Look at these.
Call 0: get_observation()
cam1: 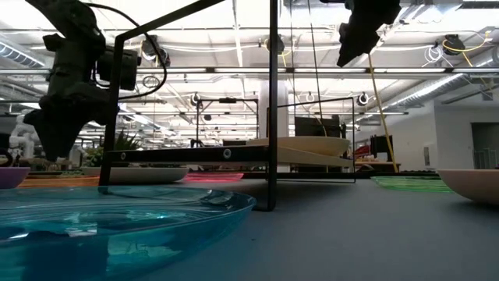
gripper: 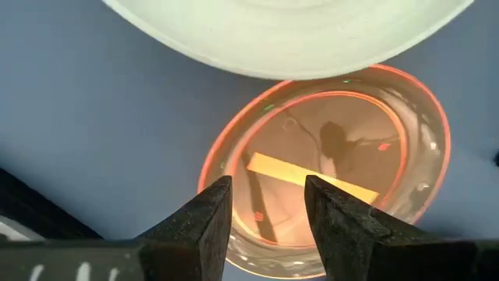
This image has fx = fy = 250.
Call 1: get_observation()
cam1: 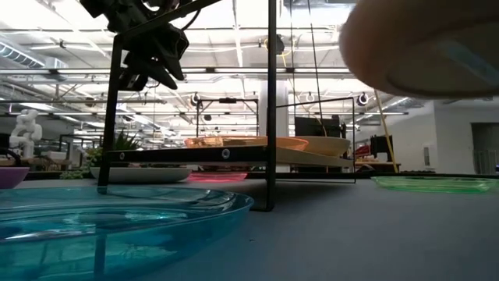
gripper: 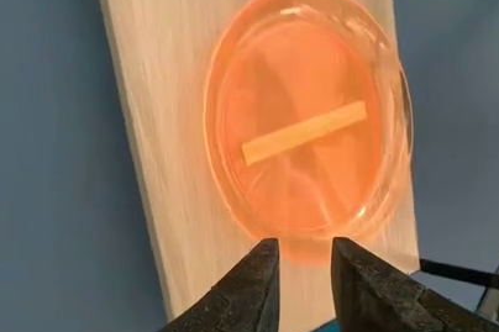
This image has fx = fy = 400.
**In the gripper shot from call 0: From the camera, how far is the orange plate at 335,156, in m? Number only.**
0.160

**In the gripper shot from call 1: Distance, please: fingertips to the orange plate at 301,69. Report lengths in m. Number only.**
0.153

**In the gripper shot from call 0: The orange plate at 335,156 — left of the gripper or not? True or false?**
False

